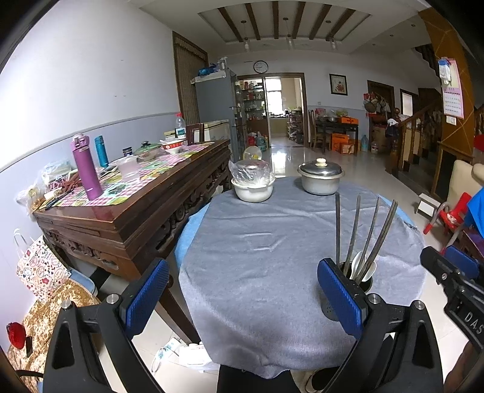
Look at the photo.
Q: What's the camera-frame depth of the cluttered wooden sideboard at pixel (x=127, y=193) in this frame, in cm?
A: 44.5 centimeters
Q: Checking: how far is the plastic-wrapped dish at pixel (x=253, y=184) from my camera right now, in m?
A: 0.706 meters
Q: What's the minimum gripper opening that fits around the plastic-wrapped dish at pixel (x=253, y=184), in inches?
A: 6.4 inches
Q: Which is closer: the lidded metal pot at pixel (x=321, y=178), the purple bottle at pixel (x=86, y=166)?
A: The purple bottle
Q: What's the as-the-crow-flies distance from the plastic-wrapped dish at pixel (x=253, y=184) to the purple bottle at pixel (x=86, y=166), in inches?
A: 23.7 inches
